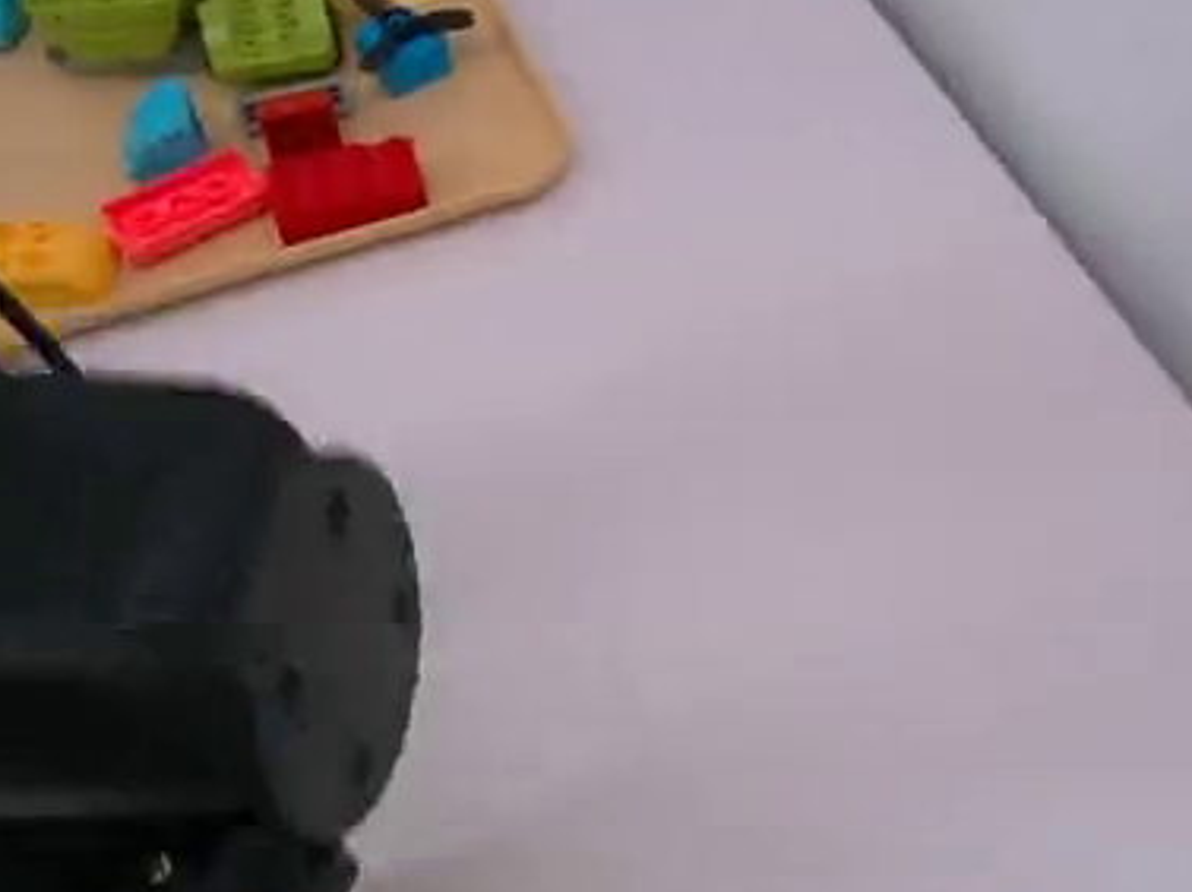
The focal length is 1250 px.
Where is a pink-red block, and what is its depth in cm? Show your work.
Pixel: (197, 204)
Edge pixels: (116, 240), (258, 172)
Size in pixels = √((258 - 116)² + (240 - 172)²) = 157 px
True size ≈ 6.5 cm
Distance from the camera = focal length · true size / size in pixels = 1250 · 6.5 / 157 = 51.8 cm
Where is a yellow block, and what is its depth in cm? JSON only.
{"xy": [55, 267], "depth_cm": 49.3}
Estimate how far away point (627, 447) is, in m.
0.48
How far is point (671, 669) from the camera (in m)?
0.44
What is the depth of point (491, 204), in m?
0.54
